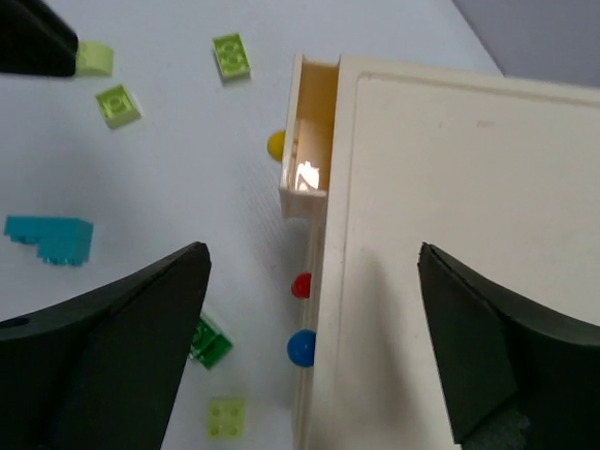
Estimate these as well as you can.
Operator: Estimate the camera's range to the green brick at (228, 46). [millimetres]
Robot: Its depth is about 449 millimetres.
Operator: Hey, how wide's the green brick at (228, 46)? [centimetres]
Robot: It measures about 3.2 centimetres.
